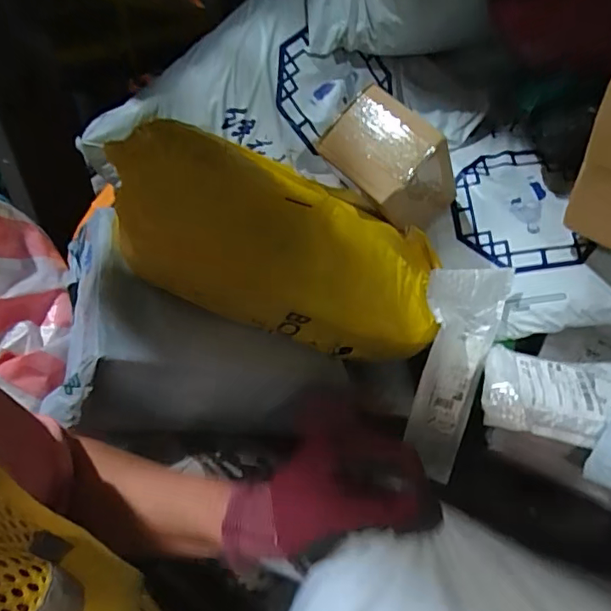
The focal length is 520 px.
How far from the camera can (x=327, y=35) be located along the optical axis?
0.649 meters

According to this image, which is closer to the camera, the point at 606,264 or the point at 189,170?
the point at 189,170

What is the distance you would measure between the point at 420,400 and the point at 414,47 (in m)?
0.471

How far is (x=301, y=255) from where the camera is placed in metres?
0.539

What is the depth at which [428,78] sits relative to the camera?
30.10 inches

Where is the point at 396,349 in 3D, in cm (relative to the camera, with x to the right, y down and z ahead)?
(10.9, 5.2, 62.0)

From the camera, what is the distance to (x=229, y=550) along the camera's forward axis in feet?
1.647

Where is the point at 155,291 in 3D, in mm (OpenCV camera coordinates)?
(-169, -16, 584)

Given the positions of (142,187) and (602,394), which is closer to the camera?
(142,187)

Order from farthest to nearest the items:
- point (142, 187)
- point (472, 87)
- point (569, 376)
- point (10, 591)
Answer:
1. point (472, 87)
2. point (569, 376)
3. point (142, 187)
4. point (10, 591)

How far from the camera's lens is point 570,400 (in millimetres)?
579

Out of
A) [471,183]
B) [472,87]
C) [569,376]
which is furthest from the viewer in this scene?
[472,87]

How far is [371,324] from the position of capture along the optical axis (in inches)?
22.88

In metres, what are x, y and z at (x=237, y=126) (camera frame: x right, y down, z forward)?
(-0.086, -0.227, 0.654)

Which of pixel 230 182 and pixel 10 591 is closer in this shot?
pixel 10 591

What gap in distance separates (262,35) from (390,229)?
32.2 centimetres

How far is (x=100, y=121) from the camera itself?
645mm

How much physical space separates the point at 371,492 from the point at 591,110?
504 millimetres

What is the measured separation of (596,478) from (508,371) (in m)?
0.138

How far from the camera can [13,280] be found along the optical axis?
631 mm

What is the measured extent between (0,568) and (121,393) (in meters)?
0.322

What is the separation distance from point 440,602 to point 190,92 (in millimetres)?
582

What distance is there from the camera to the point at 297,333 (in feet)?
1.956
